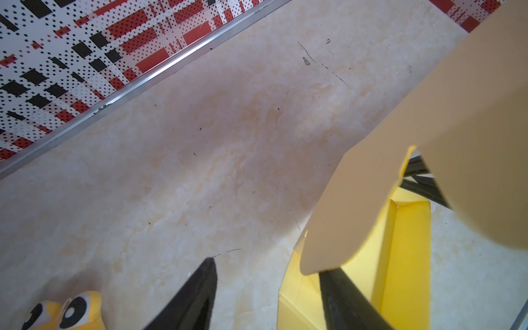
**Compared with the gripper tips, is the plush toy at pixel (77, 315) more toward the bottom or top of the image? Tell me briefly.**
The plush toy at pixel (77, 315) is nearer the bottom of the image than the gripper tips.

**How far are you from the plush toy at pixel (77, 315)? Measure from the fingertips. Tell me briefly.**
It measures 29.4 cm.

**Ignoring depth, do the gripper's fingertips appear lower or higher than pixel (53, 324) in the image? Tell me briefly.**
The gripper's fingertips are higher in the image.

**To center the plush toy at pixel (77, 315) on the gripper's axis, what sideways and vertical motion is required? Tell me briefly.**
Move 23.1 cm left and 17.0 cm down.

